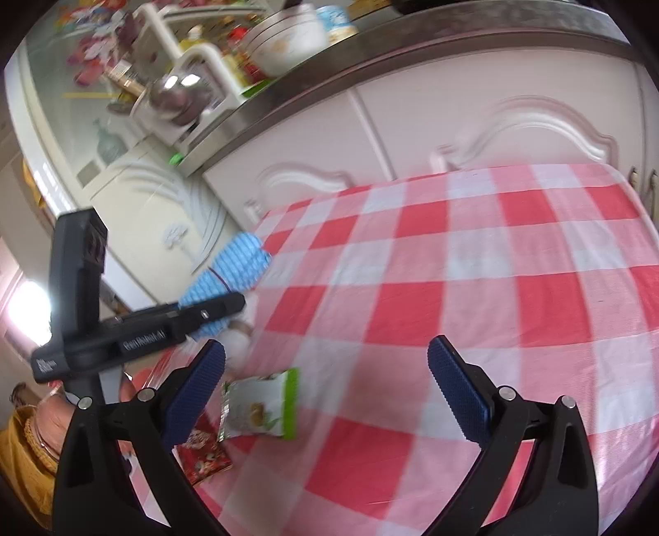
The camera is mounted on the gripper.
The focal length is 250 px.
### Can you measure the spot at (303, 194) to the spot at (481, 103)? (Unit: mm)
It comes to 322 millimetres.

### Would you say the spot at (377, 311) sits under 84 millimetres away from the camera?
no

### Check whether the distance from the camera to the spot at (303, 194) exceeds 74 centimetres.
no

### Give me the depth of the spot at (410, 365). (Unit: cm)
14.8 centimetres from the camera.

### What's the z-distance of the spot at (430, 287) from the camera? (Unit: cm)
18.3 centimetres from the camera.

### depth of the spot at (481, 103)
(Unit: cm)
Roughly 20.1 centimetres from the viewpoint.

